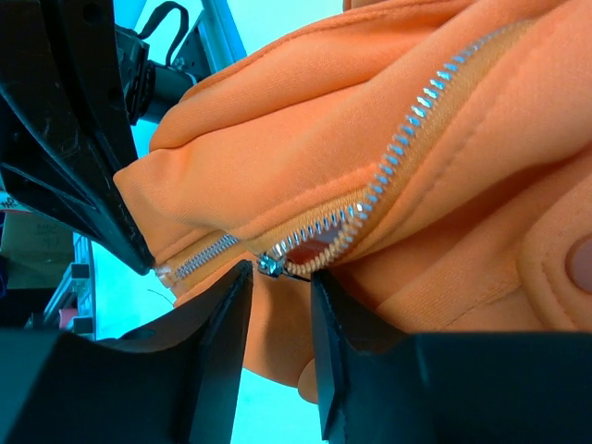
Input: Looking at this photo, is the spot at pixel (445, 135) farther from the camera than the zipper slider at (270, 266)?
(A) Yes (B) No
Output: B
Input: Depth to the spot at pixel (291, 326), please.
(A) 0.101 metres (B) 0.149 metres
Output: B
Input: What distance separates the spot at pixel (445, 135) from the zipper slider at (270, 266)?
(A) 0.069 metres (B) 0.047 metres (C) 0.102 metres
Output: A
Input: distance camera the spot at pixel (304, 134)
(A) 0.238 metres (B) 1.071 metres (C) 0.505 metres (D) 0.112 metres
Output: D
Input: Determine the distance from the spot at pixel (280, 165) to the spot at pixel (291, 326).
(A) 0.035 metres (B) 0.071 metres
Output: B
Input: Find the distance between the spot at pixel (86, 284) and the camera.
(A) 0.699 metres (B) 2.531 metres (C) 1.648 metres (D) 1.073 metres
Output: A
